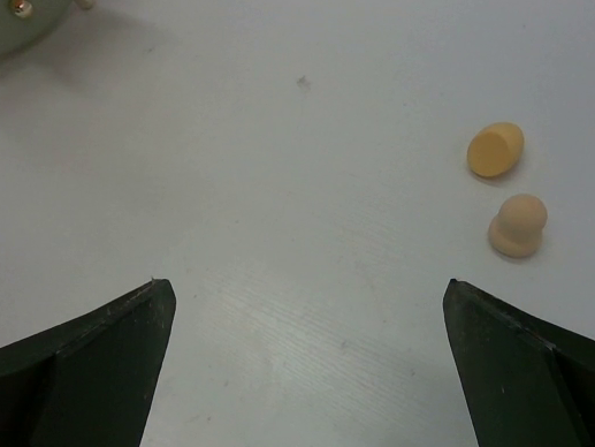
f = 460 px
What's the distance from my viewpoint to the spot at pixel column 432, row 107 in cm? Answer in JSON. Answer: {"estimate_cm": 43.5}
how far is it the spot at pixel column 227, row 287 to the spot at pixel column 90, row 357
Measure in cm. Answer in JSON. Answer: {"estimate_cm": 28.0}
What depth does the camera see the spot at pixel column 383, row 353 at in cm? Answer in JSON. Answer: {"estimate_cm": 33.4}
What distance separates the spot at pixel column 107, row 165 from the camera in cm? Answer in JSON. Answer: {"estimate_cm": 45.1}
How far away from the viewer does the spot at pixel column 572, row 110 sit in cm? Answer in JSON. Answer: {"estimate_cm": 41.3}
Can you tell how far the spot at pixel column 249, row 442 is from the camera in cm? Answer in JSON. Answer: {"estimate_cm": 31.7}
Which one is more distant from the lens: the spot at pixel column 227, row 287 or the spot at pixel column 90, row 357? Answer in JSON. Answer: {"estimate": "spot at pixel column 227, row 287"}
